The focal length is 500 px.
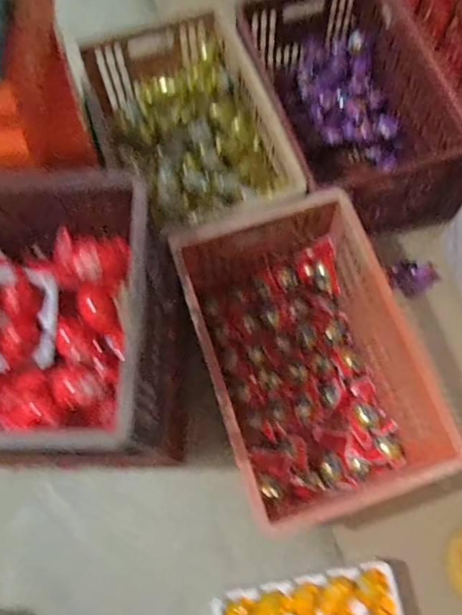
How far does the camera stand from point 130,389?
51.1cm

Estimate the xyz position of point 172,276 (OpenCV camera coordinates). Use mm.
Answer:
(-91, -47, 775)

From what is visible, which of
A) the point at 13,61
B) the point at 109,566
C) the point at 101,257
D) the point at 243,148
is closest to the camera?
the point at 13,61

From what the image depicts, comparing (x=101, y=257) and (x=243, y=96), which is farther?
(x=243, y=96)

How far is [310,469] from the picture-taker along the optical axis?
0.886m

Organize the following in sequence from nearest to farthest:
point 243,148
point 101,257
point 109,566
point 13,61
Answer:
point 13,61 → point 101,257 → point 109,566 → point 243,148

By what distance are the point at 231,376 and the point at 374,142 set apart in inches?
23.20

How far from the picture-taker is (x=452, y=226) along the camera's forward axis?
0.997 m

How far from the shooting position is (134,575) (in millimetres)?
876

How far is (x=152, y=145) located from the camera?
105.5 centimetres

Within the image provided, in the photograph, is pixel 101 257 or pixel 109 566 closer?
pixel 101 257

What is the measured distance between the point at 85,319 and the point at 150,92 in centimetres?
59.5

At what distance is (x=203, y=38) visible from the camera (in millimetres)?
1006

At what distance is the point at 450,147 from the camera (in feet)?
2.951

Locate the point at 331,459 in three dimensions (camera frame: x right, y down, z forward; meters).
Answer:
(0.178, 0.270, 0.891)

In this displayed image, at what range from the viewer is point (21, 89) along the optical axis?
0.527m

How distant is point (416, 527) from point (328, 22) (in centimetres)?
103.0

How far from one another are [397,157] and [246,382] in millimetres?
584

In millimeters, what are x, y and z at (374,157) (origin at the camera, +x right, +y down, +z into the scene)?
(313, -326, 1086)

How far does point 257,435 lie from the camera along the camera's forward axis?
2.959 feet

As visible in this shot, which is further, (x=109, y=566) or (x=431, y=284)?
(x=431, y=284)

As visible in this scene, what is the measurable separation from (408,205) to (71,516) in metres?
0.876

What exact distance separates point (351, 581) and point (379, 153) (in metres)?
0.832
